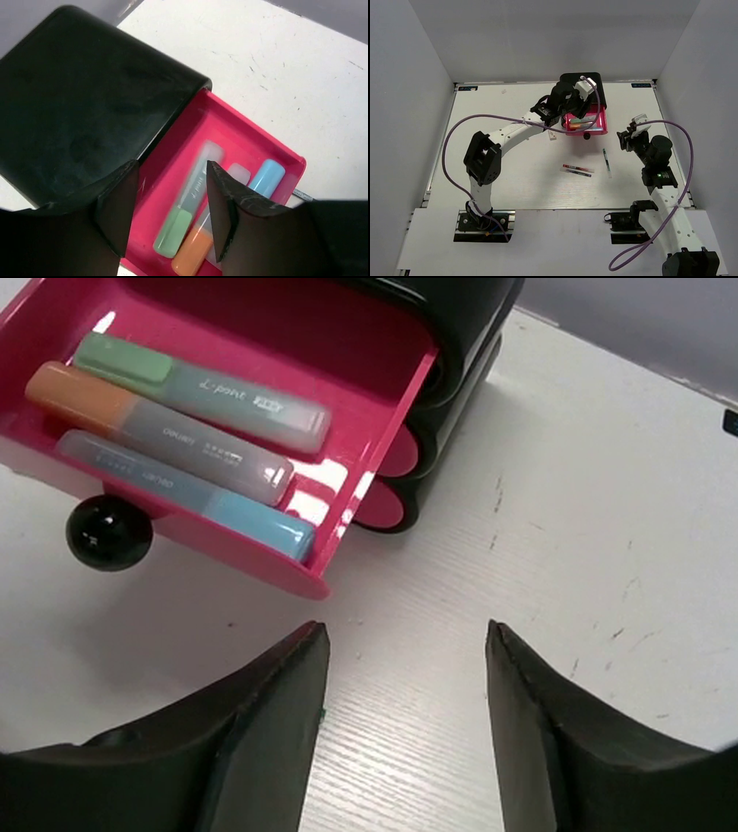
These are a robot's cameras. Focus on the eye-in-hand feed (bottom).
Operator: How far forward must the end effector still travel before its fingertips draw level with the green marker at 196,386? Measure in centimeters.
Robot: I'd say 14.5 centimeters.
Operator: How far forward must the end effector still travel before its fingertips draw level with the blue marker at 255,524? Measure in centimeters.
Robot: I'd say 8.2 centimeters.
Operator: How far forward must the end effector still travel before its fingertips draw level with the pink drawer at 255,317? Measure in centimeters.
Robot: I'd say 18.9 centimeters.
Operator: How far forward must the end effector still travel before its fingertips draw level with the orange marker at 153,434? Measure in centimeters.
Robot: I'd say 12.0 centimeters.
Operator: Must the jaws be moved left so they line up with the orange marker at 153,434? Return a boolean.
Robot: True
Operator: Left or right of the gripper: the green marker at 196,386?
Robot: I'm going with left.
